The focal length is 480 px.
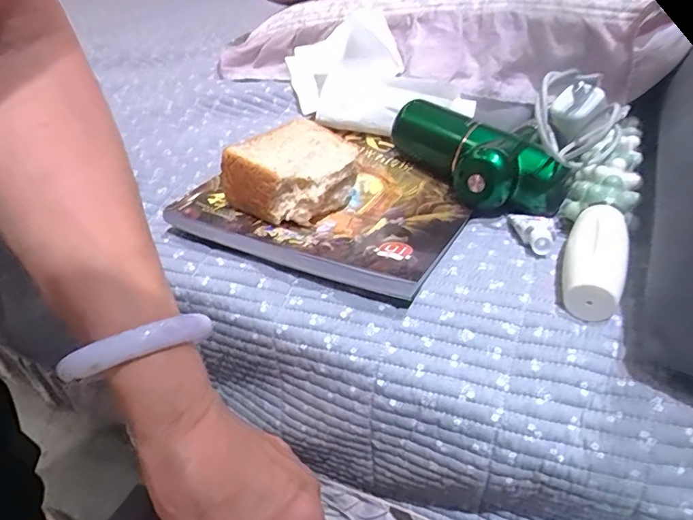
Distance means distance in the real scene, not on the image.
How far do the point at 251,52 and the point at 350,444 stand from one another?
1.419 ft

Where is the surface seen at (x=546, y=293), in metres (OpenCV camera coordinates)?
(0.107, 0.018, 0.258)

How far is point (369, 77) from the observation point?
0.42 meters

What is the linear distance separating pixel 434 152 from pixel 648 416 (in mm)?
225

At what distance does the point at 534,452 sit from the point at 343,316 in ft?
0.37

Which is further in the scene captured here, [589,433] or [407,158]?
[407,158]

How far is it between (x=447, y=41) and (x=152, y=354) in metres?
0.36

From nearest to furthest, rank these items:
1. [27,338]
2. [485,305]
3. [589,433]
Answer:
[589,433] → [485,305] → [27,338]

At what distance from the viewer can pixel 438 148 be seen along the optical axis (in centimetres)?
36.1

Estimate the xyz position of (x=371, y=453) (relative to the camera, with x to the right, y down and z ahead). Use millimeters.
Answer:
(14, 113, 282)

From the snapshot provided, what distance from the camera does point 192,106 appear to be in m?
0.47

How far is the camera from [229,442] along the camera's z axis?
0.709ft

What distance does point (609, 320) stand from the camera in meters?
0.24

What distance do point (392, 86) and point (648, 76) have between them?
0.20 m

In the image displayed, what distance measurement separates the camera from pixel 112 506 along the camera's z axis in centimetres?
66.0

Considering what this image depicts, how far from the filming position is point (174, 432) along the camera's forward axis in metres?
0.21

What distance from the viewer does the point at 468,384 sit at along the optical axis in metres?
0.24

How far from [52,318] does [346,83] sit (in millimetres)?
332

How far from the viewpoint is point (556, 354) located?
234 mm

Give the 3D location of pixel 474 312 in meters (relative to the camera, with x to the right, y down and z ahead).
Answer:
(0.067, 0.028, 0.254)

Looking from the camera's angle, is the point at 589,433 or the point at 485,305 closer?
the point at 589,433

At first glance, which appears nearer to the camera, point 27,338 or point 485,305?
point 485,305

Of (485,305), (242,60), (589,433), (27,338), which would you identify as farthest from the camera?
(242,60)
